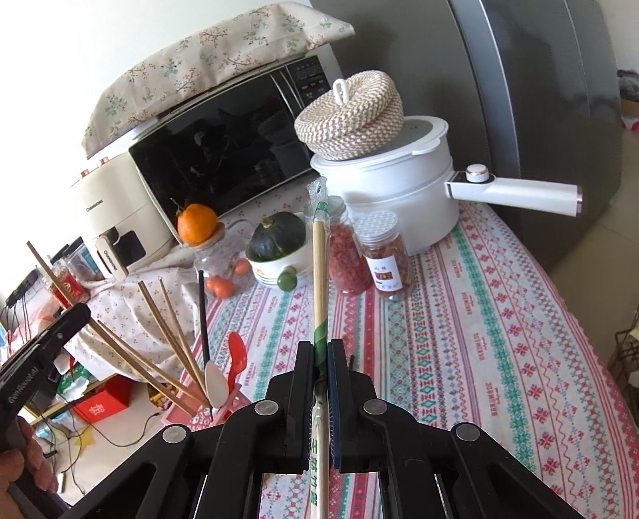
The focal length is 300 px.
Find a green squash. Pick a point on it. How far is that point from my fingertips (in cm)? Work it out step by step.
Where the fingertips would meet: at (323, 349), depth ~ 12.9 cm
Green squash: at (280, 233), depth ~ 48.8 cm
Ahead = object depth - fingertip depth = 48.8 - 12.9 = 35.9 cm
Right of the fingertips ~ -6.9 cm
Down from the fingertips ~ -9.5 cm
Straight-line distance = sqrt(ahead**2 + right**2 + down**2) = sqrt(35.9**2 + (-6.9)**2 + (-9.5)**2) = 37.8 cm
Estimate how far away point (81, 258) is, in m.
0.637
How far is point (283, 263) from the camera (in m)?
0.465
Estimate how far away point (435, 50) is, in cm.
42.5
